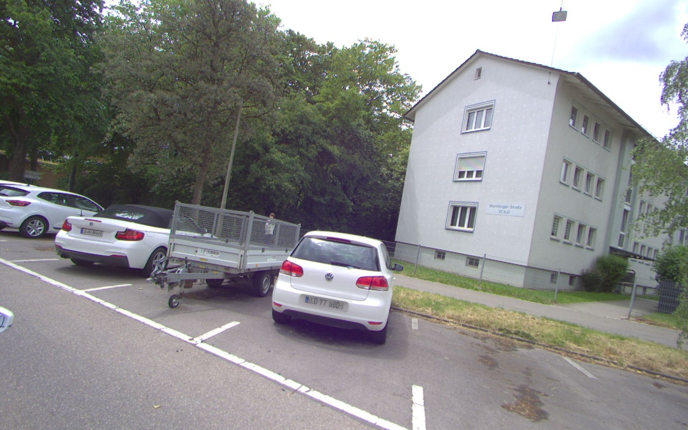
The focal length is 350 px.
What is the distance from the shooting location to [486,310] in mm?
8524

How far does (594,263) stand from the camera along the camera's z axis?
63.3 ft

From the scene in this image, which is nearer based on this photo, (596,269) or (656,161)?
(656,161)

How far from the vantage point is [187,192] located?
2029cm

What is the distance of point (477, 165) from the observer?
18.9 m

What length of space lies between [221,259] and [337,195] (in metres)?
16.0

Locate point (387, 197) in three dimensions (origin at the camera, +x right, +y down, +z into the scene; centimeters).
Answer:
(299, -182, 2499)

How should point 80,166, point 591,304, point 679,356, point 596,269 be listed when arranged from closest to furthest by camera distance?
point 679,356, point 591,304, point 596,269, point 80,166

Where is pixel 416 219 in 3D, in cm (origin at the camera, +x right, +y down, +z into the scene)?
(438, -31, 2188)

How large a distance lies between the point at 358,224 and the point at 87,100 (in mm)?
17470

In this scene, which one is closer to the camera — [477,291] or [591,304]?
[477,291]

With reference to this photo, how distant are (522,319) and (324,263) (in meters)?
5.52

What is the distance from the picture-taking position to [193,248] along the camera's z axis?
602 cm

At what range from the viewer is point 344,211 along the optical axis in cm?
2302

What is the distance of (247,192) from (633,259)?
24127 mm

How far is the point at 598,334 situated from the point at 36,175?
44.4 metres

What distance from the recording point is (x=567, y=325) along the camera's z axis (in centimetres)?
794

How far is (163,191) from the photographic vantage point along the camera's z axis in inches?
830

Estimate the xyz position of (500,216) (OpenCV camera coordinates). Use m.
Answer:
(7.54, -0.37, 17.19)

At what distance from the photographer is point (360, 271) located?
187 inches

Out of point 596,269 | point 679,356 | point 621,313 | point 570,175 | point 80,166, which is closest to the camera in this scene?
point 679,356

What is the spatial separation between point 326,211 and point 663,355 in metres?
18.0
